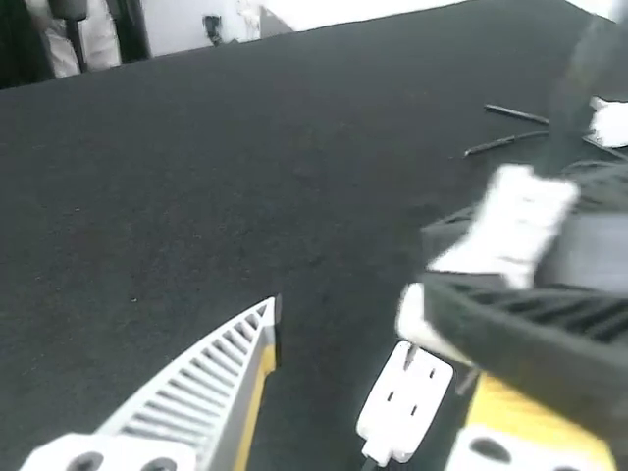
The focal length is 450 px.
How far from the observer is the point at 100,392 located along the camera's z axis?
0.233 metres

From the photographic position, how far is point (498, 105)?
17.93 inches

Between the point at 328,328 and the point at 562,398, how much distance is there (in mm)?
191

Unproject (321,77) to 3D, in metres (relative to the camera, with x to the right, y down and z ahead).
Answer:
(0.018, -0.160, 0.465)

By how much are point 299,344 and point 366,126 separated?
0.233 m

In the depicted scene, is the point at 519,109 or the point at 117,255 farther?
the point at 519,109

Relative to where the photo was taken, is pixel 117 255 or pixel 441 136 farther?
pixel 441 136

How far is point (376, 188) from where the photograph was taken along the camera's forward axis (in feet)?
1.166

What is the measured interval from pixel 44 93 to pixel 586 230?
443 millimetres

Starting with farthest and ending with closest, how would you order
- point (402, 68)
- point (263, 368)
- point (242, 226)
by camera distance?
point (402, 68)
point (242, 226)
point (263, 368)

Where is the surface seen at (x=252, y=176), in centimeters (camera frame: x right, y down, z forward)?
(-4.1, -4.3, 35.5)

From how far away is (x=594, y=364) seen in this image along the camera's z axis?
7.7 centimetres

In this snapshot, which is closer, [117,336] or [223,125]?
[117,336]

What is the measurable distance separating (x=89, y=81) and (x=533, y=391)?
0.452 m

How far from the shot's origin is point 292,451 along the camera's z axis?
8.66 inches

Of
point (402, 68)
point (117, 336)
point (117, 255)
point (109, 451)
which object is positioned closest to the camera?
point (109, 451)

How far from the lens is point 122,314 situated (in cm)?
26.4

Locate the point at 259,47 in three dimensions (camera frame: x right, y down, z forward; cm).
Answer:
(-4.9, -20.2, 49.5)

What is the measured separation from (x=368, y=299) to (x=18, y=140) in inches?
12.03

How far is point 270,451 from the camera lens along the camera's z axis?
0.219m

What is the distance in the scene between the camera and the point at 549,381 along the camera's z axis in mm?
83

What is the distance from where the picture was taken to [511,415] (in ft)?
0.273

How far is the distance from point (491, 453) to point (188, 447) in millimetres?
50
